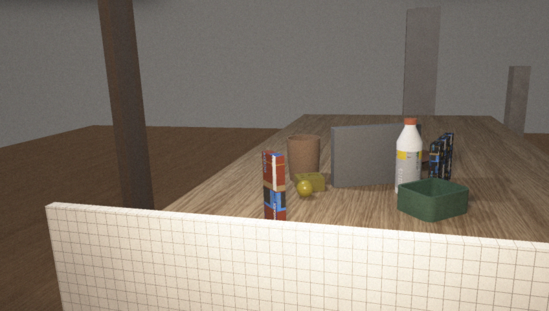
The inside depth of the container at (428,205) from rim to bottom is 4.7 centimetres.
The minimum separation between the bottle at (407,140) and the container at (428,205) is 3.6 centimetres.
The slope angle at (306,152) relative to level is 88°.
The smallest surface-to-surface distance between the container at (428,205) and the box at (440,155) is 2.0 centimetres.
